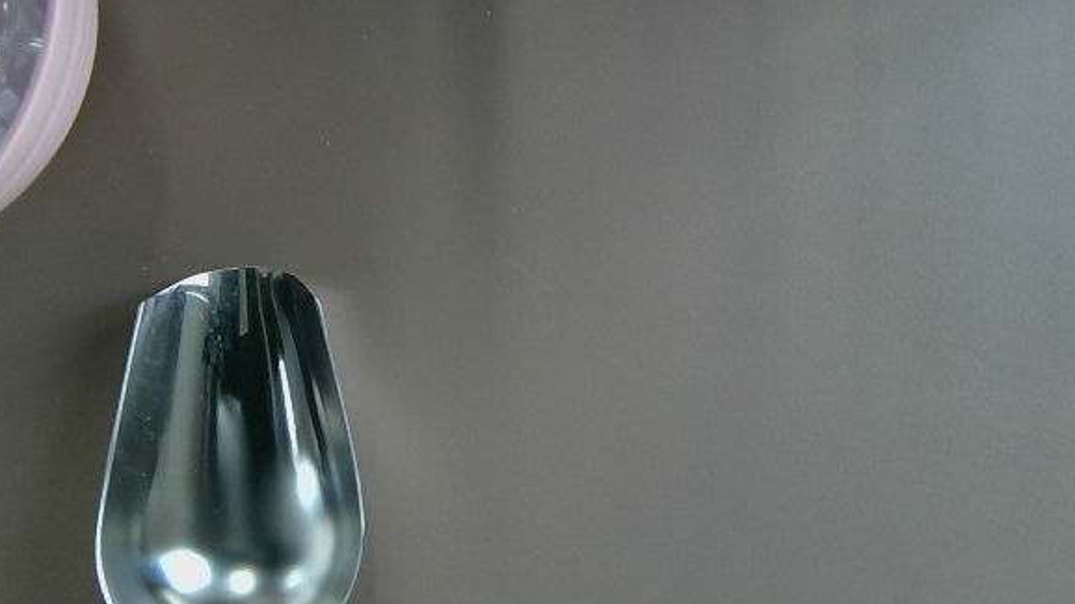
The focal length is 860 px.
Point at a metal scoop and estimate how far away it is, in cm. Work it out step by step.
Position in the image: (229, 532)
Edge pixels: (107, 468), (361, 506)
Size in pixels = √((361 − 107)² + (506 − 468)²) = 257 px
Physical size ≈ 9.5 cm
Depth = focal length × physical size ÷ size in pixels = 860 × 9.5 ÷ 257 = 31.8 cm
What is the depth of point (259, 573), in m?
0.33
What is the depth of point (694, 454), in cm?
35.1
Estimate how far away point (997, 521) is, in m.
0.35
